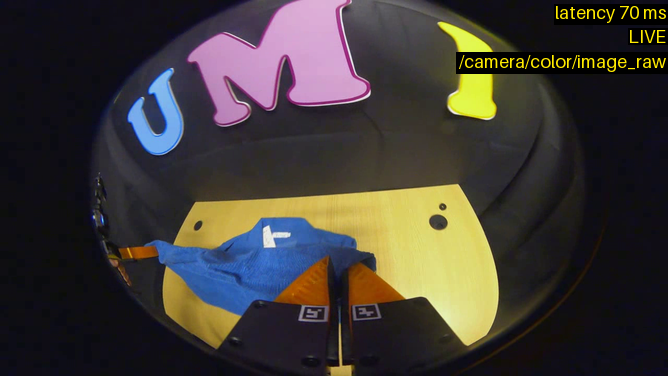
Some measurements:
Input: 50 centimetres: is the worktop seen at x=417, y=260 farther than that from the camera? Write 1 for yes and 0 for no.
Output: 0
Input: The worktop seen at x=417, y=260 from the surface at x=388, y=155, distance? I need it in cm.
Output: 29.9
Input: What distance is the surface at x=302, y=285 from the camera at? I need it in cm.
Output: 9.4
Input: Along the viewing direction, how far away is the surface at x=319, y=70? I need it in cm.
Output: 22.2
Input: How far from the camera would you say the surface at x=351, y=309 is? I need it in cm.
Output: 6.5
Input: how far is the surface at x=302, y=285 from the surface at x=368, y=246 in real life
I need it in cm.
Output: 31.8
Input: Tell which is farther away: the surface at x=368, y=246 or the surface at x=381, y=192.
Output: surface at x=381, y=192
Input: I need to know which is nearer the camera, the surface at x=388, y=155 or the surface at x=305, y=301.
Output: surface at x=305, y=301
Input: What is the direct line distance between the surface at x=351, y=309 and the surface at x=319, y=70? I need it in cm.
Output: 35.2
